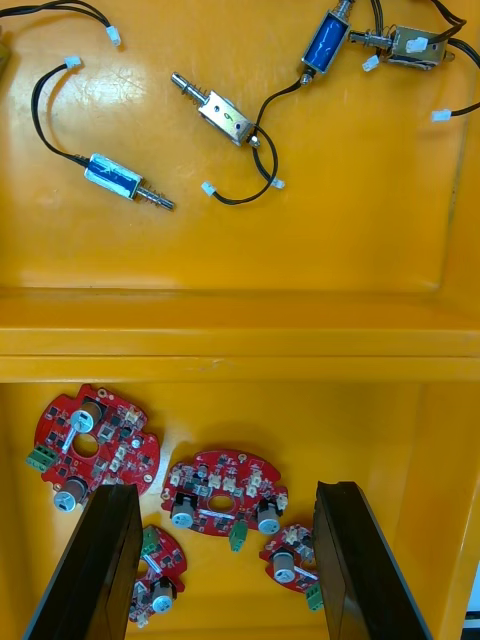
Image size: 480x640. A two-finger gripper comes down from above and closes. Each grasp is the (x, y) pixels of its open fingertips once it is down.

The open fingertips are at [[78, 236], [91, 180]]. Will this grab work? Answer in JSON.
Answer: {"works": false, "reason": "finger_hits_object"}

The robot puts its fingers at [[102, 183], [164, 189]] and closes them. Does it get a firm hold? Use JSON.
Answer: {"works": false, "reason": "too_narrow"}

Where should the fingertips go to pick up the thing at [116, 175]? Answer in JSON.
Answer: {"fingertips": [[122, 214], [146, 156]]}

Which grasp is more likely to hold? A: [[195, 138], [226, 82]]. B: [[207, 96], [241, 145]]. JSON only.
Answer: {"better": "A", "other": "too_narrow"}

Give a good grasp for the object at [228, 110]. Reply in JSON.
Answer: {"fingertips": [[207, 150], [240, 90]]}

